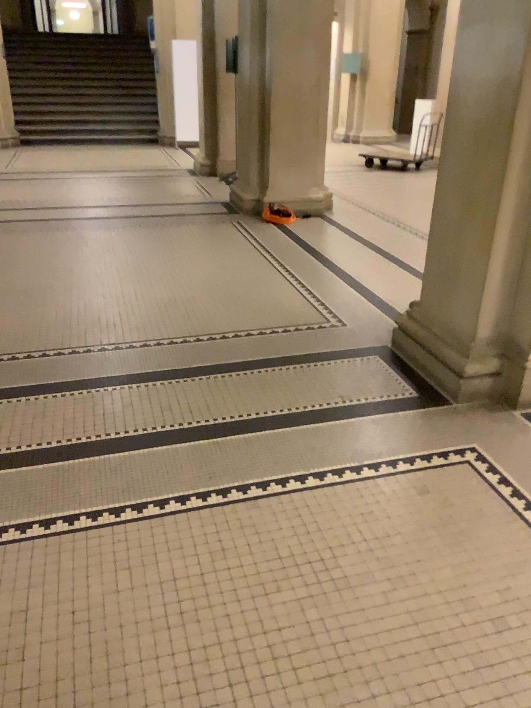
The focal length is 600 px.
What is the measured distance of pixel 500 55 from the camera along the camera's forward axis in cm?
248

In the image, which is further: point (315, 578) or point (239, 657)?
point (315, 578)

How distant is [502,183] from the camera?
2.58 meters

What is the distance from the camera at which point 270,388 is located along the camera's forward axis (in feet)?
10.1

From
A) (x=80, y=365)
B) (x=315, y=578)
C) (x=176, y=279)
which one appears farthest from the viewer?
(x=176, y=279)

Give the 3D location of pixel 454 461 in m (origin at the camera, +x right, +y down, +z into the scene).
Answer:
(0.79, 0.45, 2.51)

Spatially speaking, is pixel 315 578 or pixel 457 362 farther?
pixel 457 362

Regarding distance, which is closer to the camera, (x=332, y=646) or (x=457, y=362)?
(x=332, y=646)

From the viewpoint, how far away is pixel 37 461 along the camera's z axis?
2471 mm

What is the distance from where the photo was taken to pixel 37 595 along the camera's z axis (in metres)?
1.86

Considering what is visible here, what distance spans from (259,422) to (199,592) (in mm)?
1005

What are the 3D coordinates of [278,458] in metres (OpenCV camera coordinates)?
(0.06, 0.44, 2.52)

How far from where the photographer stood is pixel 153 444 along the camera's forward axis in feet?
8.52

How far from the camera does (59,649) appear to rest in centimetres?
169

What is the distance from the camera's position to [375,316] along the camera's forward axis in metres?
3.98

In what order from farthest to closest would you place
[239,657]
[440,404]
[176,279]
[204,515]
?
1. [176,279]
2. [440,404]
3. [204,515]
4. [239,657]

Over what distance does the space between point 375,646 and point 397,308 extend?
2787 mm

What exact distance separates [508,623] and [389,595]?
13.8 inches

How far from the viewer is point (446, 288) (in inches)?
124

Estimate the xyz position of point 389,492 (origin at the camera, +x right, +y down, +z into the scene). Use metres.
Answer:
(0.48, 0.54, 2.33)

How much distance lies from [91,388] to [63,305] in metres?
1.25

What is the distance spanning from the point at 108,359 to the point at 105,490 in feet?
3.84

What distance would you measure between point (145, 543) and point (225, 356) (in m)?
1.47
